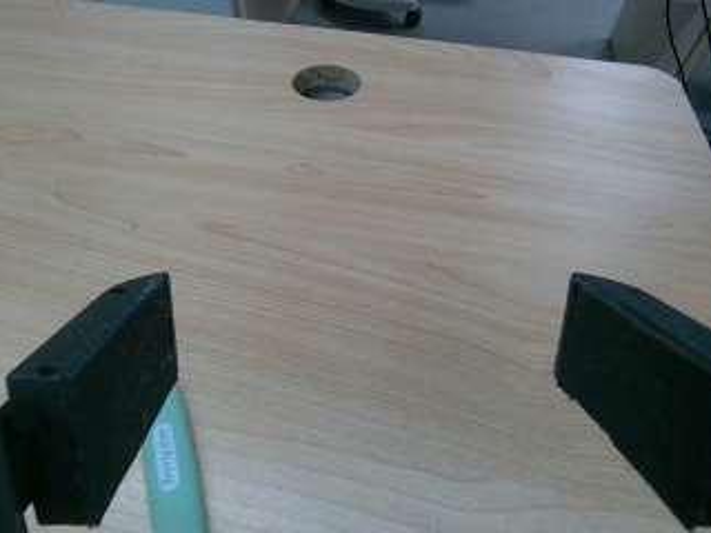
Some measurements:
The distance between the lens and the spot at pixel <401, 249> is 0.246 meters.
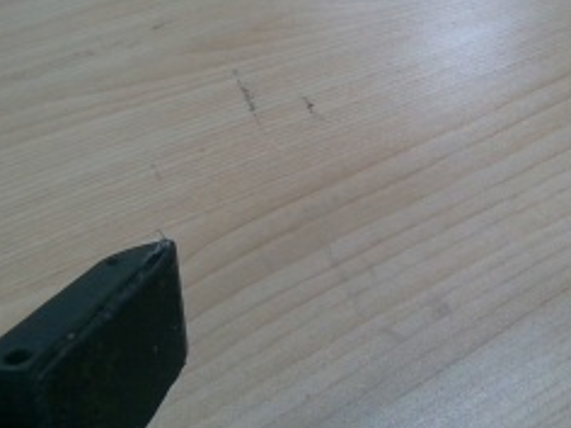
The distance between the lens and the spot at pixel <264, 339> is 0.155 meters.
